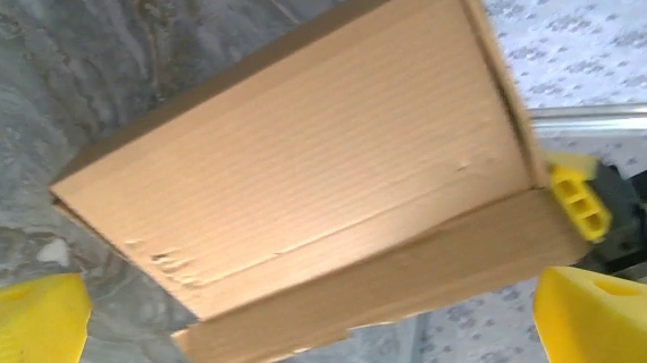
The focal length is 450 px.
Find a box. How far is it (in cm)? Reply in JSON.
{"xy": [349, 182], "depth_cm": 26.5}
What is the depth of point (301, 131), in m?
0.248
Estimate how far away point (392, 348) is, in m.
0.653
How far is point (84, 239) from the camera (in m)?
0.327
